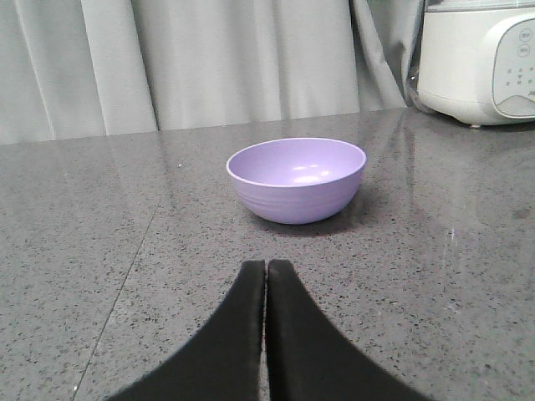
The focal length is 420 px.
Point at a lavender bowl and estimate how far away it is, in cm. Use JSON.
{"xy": [297, 178], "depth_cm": 45.3}
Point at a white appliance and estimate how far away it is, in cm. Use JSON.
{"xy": [481, 58], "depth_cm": 56.4}
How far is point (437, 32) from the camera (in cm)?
63.2
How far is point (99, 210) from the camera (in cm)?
46.9
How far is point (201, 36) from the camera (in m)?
0.730
